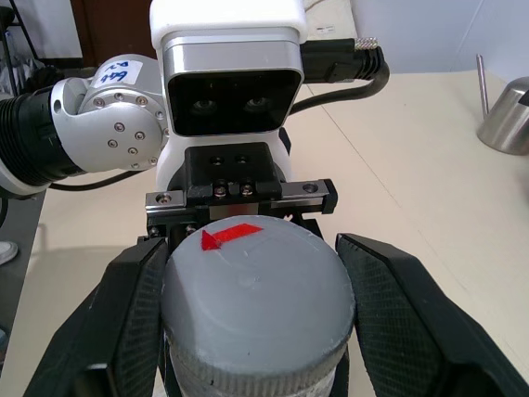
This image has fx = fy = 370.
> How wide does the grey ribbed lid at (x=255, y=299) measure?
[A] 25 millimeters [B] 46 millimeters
B
